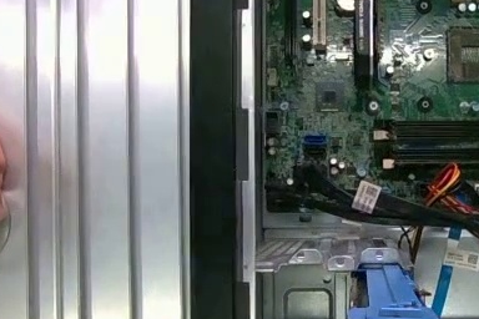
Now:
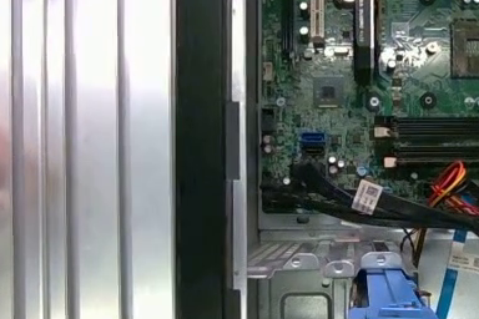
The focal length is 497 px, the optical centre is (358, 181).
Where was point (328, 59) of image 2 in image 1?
[329, 65]
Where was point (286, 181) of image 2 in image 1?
[289, 181]
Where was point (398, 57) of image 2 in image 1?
[396, 63]
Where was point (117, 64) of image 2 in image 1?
[128, 69]
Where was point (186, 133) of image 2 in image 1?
[199, 138]
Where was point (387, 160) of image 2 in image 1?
[385, 161]
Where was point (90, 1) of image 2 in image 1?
[101, 9]
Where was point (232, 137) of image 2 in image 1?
[242, 141]
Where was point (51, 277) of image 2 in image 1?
[64, 273]
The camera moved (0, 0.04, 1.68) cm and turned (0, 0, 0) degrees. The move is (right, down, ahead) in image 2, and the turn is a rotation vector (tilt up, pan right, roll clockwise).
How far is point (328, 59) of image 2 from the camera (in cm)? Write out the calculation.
Match in image 1: (329, 65)
Lens distortion: small
Corrected for the turn = (329, 65) rotated by (0, 0, 0) degrees = (329, 65)
Shift in y = 65 - 59 = 6 px, too small to triangulate
Depth by eye ≈ 35.7 cm
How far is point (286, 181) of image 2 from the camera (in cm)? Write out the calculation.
Match in image 1: (289, 181)
Lens distortion: small
Corrected for the turn = (289, 181) rotated by (0, 0, 0) degrees = (289, 181)
Shift in x = 289 - 286 = 3 px, too small to triangulate
Depth by eye ≈ 34.1 cm
